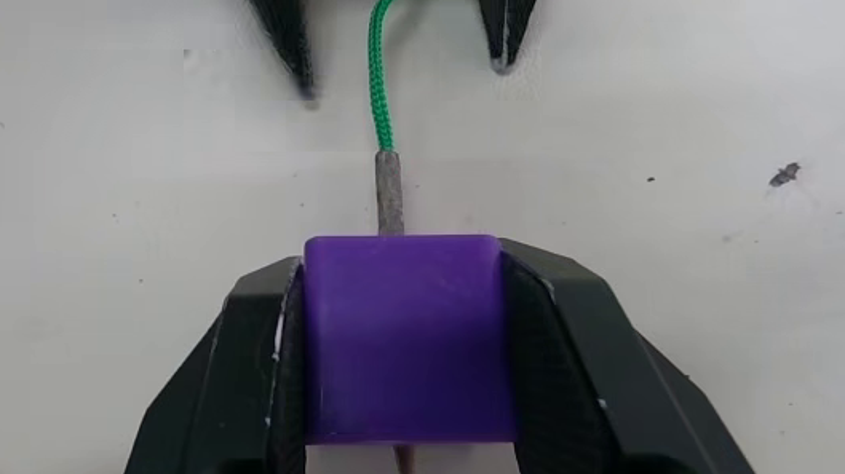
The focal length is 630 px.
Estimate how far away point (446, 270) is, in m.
0.09
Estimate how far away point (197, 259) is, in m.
0.12
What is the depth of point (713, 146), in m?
0.12
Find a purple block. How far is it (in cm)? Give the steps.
Position in the image: (411, 339)
Opposite edges: (406, 236), (411, 443)
Span in the image = √((411 − 406)² + (443 − 236)²) = 207 px
True span ≈ 2.7 cm
Distance from the camera = focal length × true span ÷ span in the image = 630 × 2.7 ÷ 207 = 8.2 cm
